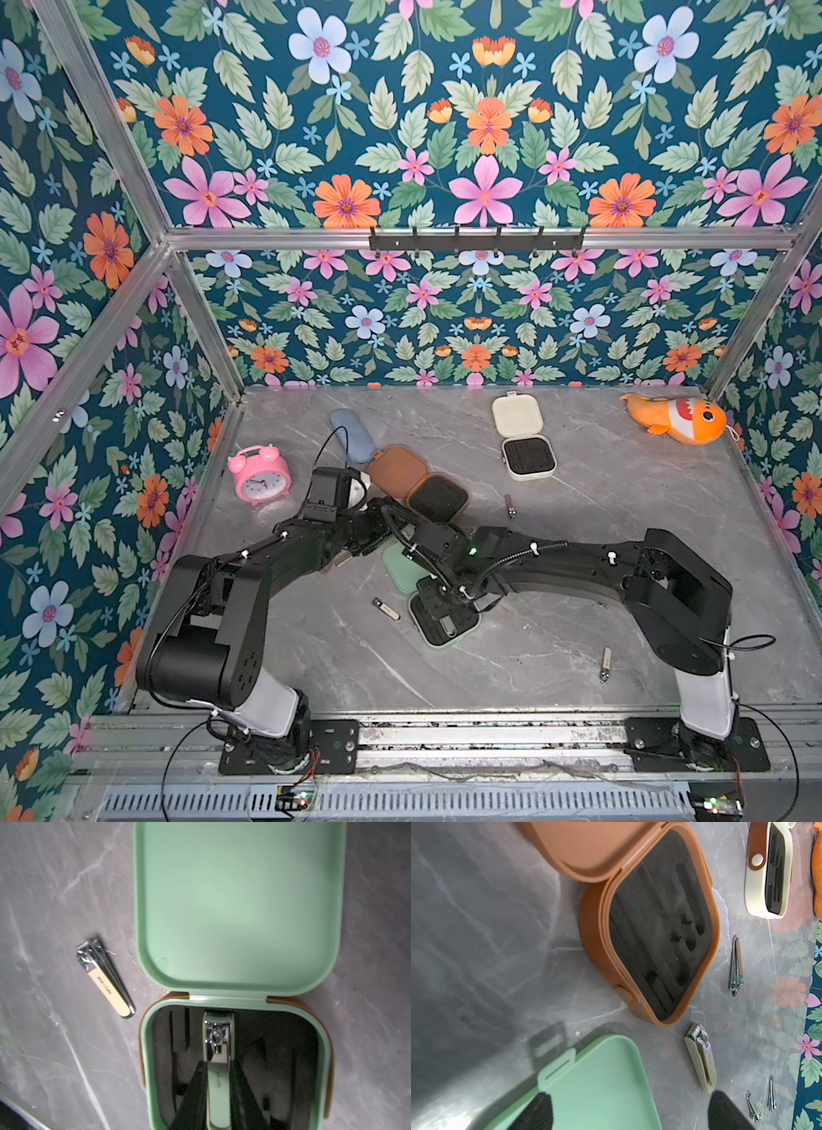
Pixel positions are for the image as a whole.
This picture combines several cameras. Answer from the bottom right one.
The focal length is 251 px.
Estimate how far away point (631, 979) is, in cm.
13.9
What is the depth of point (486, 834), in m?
0.10
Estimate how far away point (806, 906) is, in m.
0.52
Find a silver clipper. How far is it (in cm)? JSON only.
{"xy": [735, 966], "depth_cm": 28.1}
